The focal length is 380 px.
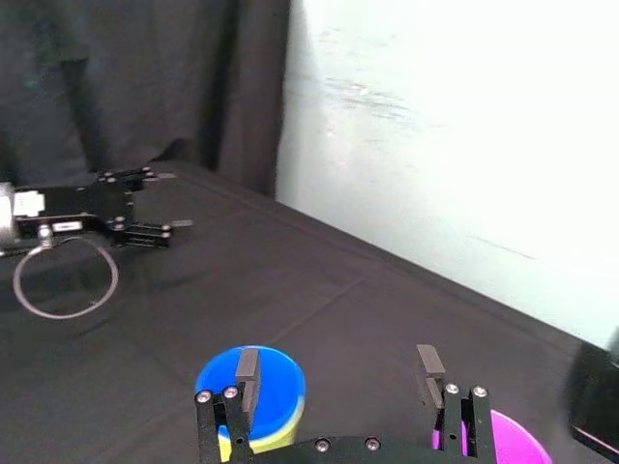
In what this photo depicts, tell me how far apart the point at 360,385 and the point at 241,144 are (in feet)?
2.389

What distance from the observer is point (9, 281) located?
1.456ft

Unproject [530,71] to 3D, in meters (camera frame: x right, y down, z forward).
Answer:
(0.348, -0.268, 0.604)

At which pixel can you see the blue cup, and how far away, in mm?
[280,385], 255 mm

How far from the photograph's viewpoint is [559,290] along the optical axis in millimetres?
671

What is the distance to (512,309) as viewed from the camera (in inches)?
18.47

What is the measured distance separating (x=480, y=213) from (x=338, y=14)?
51.4cm

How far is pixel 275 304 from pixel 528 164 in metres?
0.501

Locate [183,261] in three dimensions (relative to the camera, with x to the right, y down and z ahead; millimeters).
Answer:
(-175, 31, 512)

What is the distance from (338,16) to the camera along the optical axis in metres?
0.811

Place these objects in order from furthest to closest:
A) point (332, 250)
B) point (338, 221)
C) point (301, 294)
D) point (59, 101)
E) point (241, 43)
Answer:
point (338, 221)
point (241, 43)
point (59, 101)
point (332, 250)
point (301, 294)

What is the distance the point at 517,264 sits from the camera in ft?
2.322

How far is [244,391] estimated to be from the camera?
0.504ft

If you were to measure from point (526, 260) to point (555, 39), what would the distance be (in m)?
0.365

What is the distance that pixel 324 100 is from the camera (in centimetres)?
90.3

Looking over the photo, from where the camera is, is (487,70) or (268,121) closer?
(487,70)

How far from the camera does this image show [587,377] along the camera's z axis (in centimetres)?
38.0

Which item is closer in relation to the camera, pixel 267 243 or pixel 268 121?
pixel 267 243

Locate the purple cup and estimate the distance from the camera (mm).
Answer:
(511,440), 234 mm
